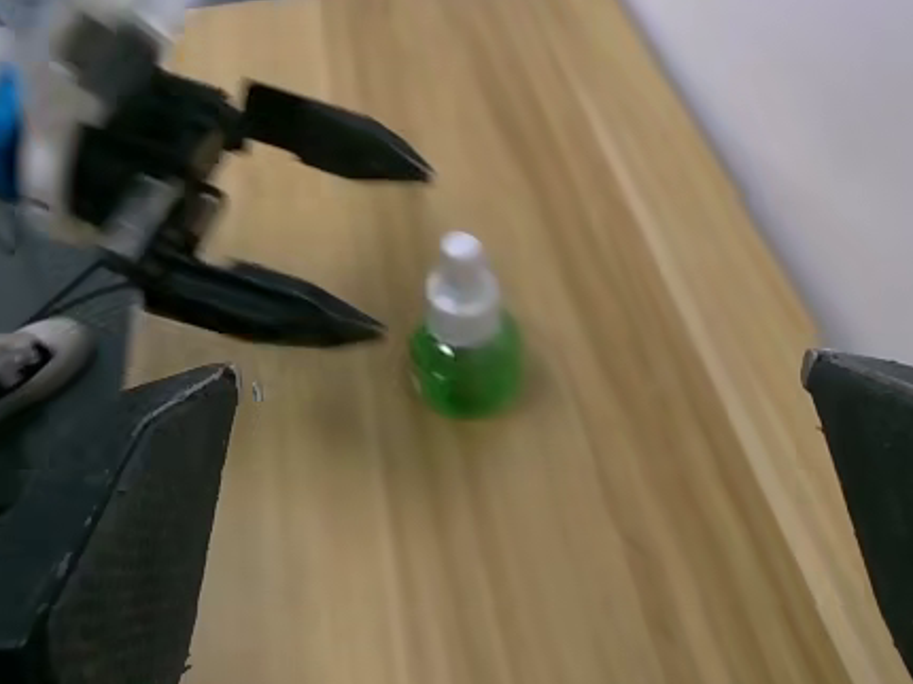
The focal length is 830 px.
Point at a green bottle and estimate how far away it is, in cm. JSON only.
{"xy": [468, 340], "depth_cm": 31.0}
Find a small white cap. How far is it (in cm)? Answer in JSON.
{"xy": [463, 298], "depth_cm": 29.7}
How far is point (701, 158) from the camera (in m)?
0.431
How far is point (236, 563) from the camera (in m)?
0.298
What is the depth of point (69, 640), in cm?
6.1
